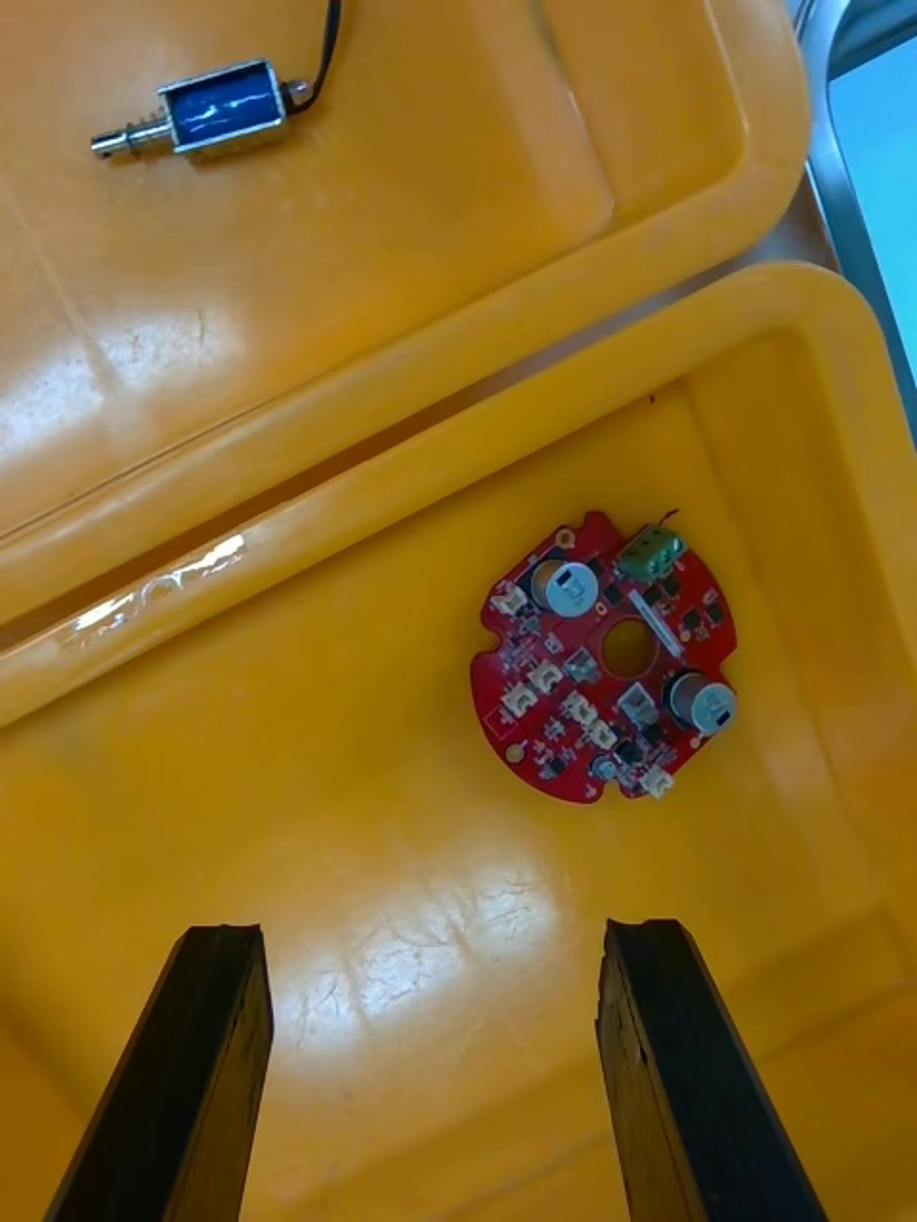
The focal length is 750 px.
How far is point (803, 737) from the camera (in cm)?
26.4
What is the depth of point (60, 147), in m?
0.196
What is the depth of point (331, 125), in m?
0.203
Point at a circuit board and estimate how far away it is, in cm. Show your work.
Location: (549, 697)
Endpoints: (505, 763), (704, 564)
Apparent size = √((704 - 505)² + (763 - 564)²) = 281 px
Real size ≈ 9.1 cm
Depth = focal length × real size / apparent size = 750 × 9.1 / 281 = 24.3 cm
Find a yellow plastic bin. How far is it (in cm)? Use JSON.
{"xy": [434, 957], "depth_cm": 26.6}
